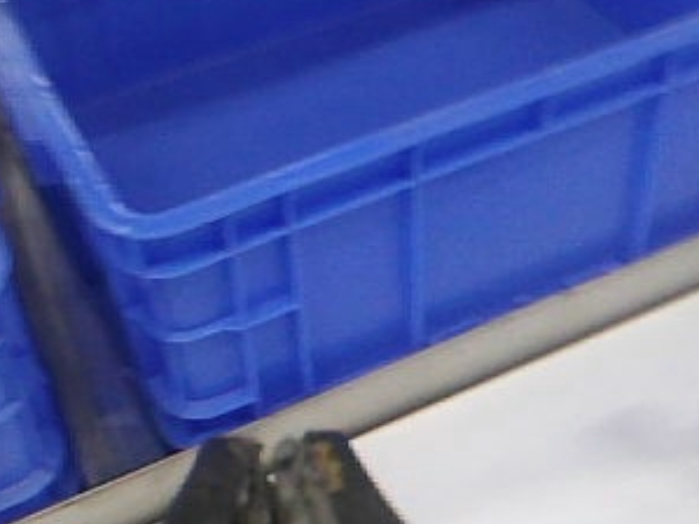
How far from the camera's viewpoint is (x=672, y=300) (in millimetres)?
665

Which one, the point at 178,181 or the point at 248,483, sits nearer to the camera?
the point at 248,483

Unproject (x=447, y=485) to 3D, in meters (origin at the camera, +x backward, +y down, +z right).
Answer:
(-0.577, 0.111, 0.048)

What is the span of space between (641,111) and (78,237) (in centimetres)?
29.2

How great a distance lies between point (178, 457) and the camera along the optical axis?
1.845 ft

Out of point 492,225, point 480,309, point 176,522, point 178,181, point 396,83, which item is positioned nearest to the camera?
point 176,522

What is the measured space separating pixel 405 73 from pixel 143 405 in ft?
1.07

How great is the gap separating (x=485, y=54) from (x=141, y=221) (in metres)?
0.40

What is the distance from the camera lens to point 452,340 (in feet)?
1.99

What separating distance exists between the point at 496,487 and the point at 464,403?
6.0cm

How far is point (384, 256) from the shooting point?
55.1cm

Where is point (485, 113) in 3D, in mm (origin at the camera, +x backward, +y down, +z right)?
(-512, -66, 60)

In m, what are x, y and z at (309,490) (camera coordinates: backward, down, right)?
(-0.106, 0.021, -0.004)

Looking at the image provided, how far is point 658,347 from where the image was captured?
638mm

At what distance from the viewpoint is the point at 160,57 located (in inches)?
30.71

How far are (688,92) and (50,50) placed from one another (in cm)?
39.9

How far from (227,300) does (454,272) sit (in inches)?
5.02

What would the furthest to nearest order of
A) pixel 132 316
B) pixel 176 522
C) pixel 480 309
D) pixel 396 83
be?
1. pixel 396 83
2. pixel 480 309
3. pixel 132 316
4. pixel 176 522

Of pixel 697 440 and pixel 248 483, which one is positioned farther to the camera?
pixel 697 440

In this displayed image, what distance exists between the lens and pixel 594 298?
0.64 metres

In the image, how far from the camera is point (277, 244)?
508 millimetres

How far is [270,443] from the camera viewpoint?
57.9cm

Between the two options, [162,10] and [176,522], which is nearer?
[176,522]
